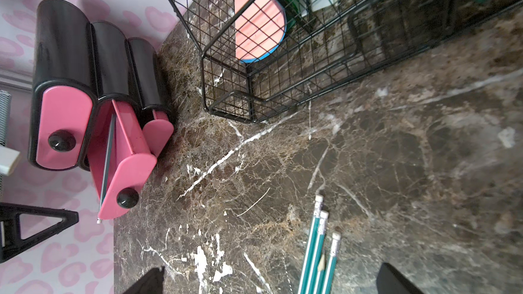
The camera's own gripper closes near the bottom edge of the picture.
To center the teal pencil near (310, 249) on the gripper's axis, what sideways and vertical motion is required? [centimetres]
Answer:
4.4 right; 6.6 down
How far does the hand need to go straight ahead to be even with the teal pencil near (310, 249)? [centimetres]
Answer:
7.7
